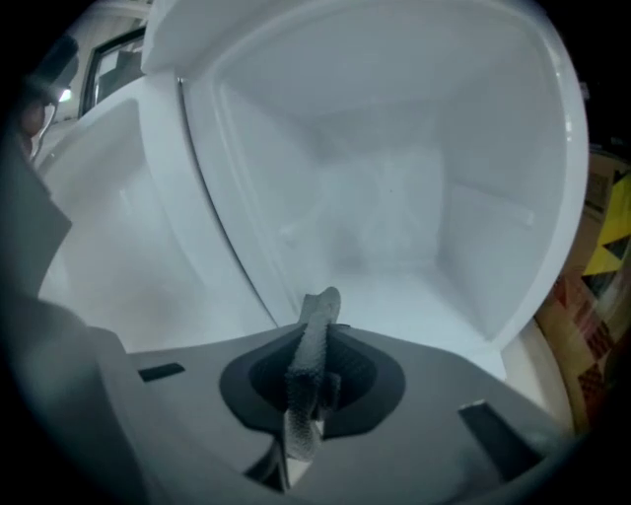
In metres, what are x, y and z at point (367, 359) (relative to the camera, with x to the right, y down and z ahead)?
(0.023, 0.049, 0.057)

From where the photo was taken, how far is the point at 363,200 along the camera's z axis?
0.221 meters

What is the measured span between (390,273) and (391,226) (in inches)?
3.48

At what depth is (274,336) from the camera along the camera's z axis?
79 mm

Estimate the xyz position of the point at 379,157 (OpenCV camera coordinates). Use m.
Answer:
(0.093, -0.138, 0.188)

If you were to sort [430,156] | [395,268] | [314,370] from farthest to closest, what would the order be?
[395,268]
[430,156]
[314,370]

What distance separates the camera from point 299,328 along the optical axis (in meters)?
0.094

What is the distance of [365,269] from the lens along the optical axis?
0.264 m

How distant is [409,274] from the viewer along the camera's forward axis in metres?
0.246

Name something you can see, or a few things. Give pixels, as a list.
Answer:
- open white water dispenser cabinet (394, 216)

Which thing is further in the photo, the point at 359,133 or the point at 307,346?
the point at 359,133

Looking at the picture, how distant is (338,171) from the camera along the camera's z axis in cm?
21.1

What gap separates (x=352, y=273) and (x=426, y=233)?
14.7cm

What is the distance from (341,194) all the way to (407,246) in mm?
141

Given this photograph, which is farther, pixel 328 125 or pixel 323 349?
pixel 328 125

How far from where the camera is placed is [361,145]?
7.33 inches

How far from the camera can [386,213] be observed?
8.65 inches

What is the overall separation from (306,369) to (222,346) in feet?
0.147
